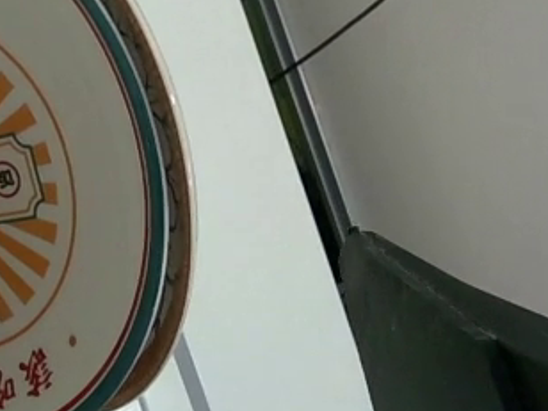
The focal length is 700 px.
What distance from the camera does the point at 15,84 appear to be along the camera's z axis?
0.204 meters

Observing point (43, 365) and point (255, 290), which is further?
point (255, 290)

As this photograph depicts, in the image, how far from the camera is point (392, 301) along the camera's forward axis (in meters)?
0.119

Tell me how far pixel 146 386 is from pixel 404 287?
4.97 inches

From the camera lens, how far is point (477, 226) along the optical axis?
2.831 feet

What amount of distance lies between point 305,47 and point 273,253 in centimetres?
36.4

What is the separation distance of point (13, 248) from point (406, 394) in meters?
0.150

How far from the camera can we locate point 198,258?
1.735ft

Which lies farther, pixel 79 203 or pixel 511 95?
pixel 511 95

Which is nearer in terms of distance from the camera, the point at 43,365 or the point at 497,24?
the point at 43,365

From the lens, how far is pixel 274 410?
57.9 centimetres

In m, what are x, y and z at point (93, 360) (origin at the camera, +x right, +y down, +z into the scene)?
(-0.055, 0.047, 0.210)

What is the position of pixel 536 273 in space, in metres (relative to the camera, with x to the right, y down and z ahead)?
(0.293, 0.075, 0.849)

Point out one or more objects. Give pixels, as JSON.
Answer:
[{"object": "thin cable", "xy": [376, 6]}]

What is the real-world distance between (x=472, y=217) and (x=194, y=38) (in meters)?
0.433

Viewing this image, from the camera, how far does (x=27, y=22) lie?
0.193 metres

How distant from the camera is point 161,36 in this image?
1.786 ft

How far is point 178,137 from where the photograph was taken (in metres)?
0.188
